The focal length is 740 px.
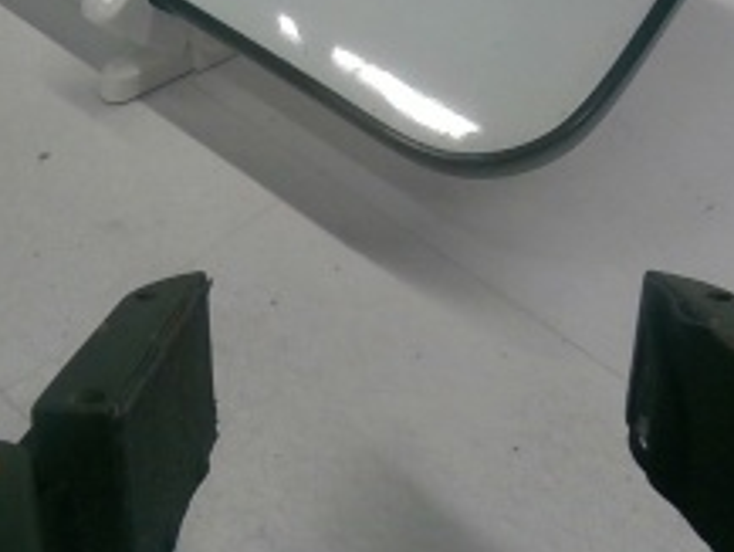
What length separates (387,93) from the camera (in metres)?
0.161

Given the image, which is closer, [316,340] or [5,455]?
[5,455]

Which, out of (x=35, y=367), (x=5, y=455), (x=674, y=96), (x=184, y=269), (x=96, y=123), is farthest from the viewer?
(x=674, y=96)

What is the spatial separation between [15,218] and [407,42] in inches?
3.86

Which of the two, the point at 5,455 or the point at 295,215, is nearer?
the point at 5,455

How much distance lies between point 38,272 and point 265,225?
0.052 meters

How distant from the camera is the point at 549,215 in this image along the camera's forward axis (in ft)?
0.633

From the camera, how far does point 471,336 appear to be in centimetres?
16.5

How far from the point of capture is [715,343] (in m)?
0.081

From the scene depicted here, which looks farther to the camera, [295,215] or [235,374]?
[295,215]

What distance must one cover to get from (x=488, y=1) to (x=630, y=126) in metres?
0.087

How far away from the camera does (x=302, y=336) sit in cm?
15.9

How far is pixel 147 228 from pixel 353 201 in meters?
0.051

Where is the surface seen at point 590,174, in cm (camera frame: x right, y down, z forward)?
(6.2, -2.8, 20.6)

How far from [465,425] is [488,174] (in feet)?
0.171

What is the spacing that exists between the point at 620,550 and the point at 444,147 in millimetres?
87

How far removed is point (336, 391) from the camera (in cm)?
15.2

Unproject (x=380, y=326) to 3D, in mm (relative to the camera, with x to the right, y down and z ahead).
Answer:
(3, 11, 164)

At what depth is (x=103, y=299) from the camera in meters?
0.158

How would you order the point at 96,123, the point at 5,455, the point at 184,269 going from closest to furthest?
the point at 5,455 → the point at 184,269 → the point at 96,123

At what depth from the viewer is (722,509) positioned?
0.079m

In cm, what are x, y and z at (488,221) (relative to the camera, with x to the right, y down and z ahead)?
(3.1, -1.4, 18.8)

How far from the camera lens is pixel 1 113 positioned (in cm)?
19.1
